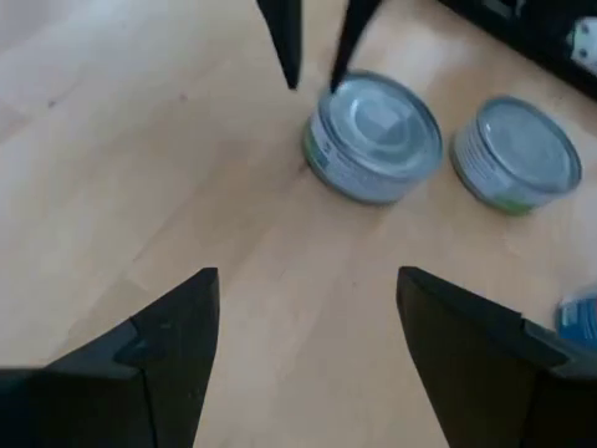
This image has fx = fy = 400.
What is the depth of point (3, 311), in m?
0.17
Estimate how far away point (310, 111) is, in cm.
28.2
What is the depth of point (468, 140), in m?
0.28
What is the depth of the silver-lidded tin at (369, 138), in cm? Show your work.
Actual span ≈ 7.3 cm
Opposite edges: (331, 94), (412, 186)
Span in pixels = sqrt((412 - 331)^2 + (186 - 94)^2) = 123 px
Depth = focal length * actual span / span in pixels = 400 * 7.3 / 123 = 23.7 cm
